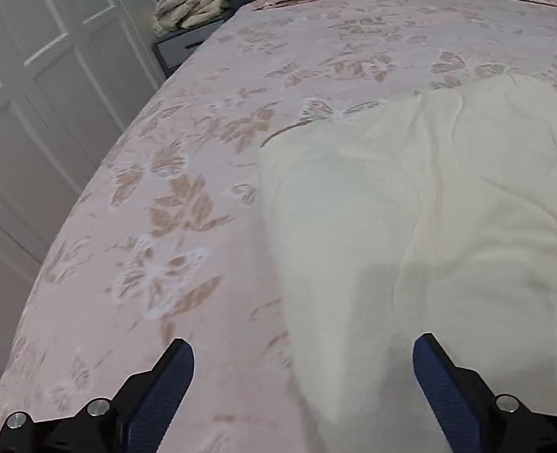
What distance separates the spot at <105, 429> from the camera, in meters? approximately 0.060 m
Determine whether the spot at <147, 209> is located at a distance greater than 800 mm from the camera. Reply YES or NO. NO
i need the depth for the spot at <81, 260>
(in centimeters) approximately 37.5 cm
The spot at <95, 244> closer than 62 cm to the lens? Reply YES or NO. YES
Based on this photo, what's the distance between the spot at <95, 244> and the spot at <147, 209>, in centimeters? approximately 9.0 cm
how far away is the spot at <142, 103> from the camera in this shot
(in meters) approximately 1.446 m
